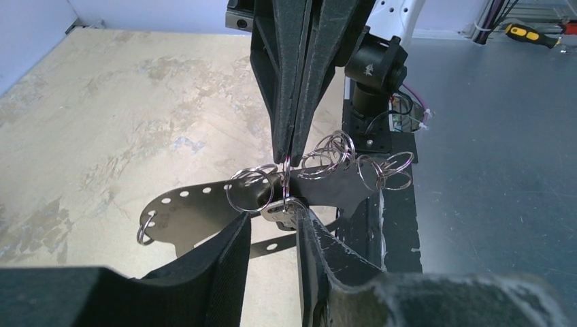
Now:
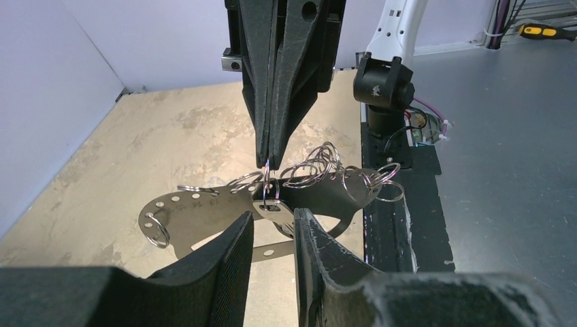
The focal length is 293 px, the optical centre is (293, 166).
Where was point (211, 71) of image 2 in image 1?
[187, 16]
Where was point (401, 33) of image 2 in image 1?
[405, 10]
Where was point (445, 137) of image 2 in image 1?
[425, 126]
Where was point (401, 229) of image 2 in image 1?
[373, 214]
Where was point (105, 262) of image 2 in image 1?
[48, 219]
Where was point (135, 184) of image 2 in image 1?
[88, 134]
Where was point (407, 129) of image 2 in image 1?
[390, 113]
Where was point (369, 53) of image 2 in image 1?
[367, 27]
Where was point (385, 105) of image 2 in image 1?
[376, 86]
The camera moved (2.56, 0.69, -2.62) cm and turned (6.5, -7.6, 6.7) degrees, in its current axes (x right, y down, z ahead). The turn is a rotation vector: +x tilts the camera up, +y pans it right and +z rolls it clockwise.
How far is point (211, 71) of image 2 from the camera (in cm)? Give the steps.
In image 1: (187, 16)
Lens distortion: small
Without the rotation = (187, 16) rotated by (-6.5, 7.6, -6.7) degrees = (220, 71)
Parallax in x = 220 - 211 = 9 px, too small to triangulate
Estimated depth ≈ 84.6 cm
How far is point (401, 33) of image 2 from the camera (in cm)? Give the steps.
In image 1: (405, 10)
Lens distortion: small
Without the rotation = (405, 10) rotated by (-6.5, 7.6, -6.7) degrees = (427, 29)
Parallax in x = 427 - 401 = 26 px
Pixels from centre = 427 - 293 = 134 px
Depth = (focal length · move right - pixels from centre · move ahead) / parallax = (293 · 2.56 - 134 · (-2.62)) / 26 = (750.08 - (-351.08)) / 26 = 1101.16 / 26 = 42.4 cm
